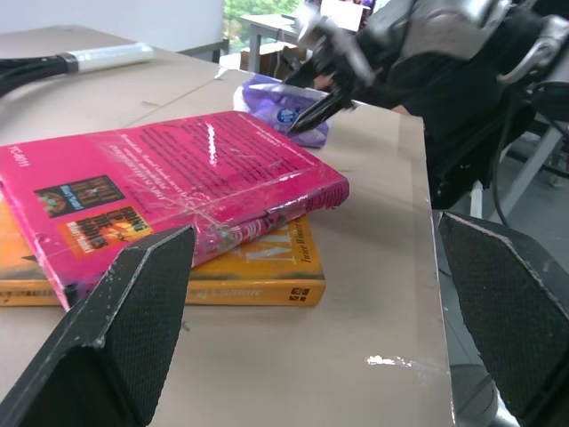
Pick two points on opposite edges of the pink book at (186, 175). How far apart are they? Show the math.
True size ~ 21.8 cm
Edge pixels: (23, 232), (288, 140)
Apparent size = sqrt((288 - 23)**2 + (232 - 140)**2) = 281 px
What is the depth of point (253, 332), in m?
0.210
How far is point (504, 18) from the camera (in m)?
0.280
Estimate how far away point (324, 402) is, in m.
0.184
